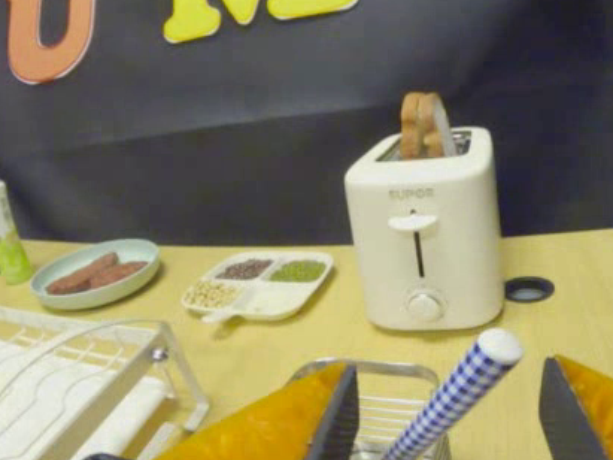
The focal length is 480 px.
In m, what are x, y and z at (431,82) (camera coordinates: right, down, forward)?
(0.172, -0.240, 0.639)

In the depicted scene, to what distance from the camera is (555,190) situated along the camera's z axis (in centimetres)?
63.7

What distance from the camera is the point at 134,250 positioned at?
2.427 feet

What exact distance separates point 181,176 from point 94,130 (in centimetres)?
22.3

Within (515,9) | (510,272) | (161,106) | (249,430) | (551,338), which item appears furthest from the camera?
(161,106)

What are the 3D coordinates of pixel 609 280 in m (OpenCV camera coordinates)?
(0.283, 0.063, 0.393)

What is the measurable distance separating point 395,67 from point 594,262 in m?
0.414

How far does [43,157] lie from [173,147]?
0.361 metres

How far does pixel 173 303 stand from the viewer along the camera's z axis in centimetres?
55.6

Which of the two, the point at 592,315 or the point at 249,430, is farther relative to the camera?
the point at 592,315

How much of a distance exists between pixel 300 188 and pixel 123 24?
481 mm

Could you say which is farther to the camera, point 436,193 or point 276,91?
point 276,91

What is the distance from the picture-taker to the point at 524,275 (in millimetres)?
453

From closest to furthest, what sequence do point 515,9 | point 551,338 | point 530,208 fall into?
point 551,338 → point 515,9 → point 530,208

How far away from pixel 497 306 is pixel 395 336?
0.303 feet

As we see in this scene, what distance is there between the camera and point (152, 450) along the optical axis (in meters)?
0.296

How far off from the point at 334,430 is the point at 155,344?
0.799 ft

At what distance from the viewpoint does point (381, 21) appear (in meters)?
0.629

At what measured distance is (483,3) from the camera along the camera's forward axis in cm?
57.4

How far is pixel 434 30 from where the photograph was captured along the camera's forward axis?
0.610 metres

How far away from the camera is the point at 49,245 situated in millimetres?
934

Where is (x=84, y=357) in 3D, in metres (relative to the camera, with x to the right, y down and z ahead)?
(-0.230, 0.146, 0.423)

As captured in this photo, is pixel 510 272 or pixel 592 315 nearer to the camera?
pixel 592 315
